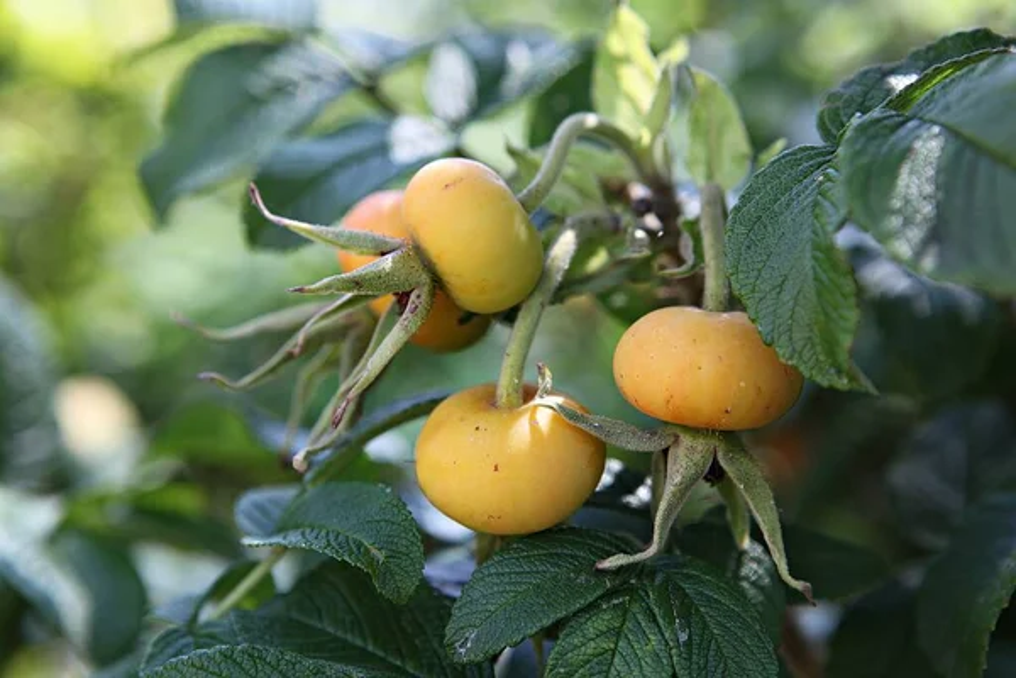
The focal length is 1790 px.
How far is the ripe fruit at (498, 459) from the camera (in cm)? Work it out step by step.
Edge pixels: (415, 459), (606, 459)
Real size: about 2.4 cm
Size in pixels = 606 - 415 = 191 px
Distance = focal length * real size / size in pixels = 1790 * 2.4 / 191 = 22.5 cm
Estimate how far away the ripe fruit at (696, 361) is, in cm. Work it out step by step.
Edge pixels: (612, 359), (803, 379)
Real size: about 2.4 cm
Size in pixels = sqrt((803 - 612)^2 + (379 - 359)^2) = 192 px
Distance = focal length * real size / size in pixels = 1790 * 2.4 / 192 = 22.4 cm
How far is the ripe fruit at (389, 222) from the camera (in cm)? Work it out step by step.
Edge pixels: (354, 204), (456, 351)
Real size: about 2.5 cm
Size in pixels = sqrt((456 - 354)^2 + (351 - 204)^2) = 179 px
Distance = focal length * real size / size in pixels = 1790 * 2.5 / 179 = 25.0 cm
